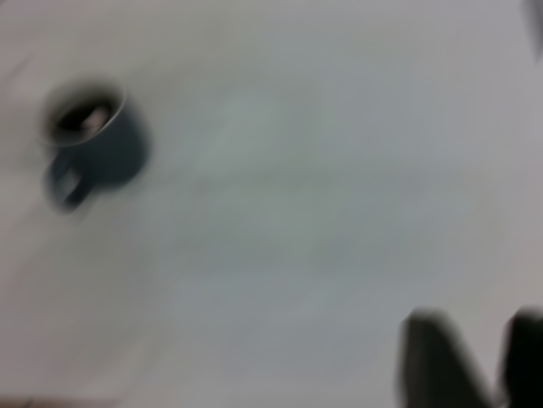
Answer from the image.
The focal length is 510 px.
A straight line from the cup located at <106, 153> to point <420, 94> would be 14.4 inches long.
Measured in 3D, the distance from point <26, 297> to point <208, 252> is 6.9 inches.
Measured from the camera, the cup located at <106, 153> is 20.2 inches away.
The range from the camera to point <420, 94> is 24.3 inches.
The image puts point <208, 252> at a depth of 20.5 inches.
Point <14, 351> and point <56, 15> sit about 17.4 inches from each other.
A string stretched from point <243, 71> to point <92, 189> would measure 9.1 inches.
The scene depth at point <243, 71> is 25.1 inches.
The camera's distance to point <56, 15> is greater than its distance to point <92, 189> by 5.2 inches.
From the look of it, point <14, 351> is 18.6 inches from the camera.
